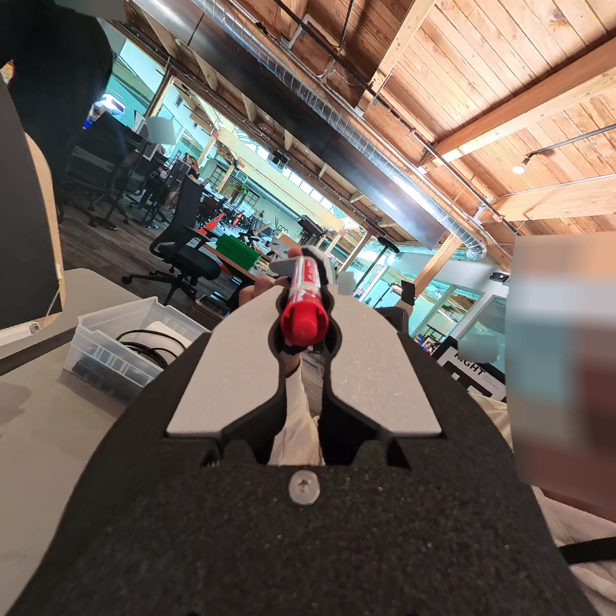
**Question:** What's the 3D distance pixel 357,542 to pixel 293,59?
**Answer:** I get 439.7 cm.

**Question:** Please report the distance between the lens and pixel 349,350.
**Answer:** Its depth is about 8.6 cm.

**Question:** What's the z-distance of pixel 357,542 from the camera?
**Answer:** Maybe 4.2 cm.

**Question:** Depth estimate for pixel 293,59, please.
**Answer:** Pixel 293,59 sits about 316.9 cm away.

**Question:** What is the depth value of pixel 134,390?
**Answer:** 43.4 cm, roughly.

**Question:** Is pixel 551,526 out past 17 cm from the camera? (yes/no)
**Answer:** yes

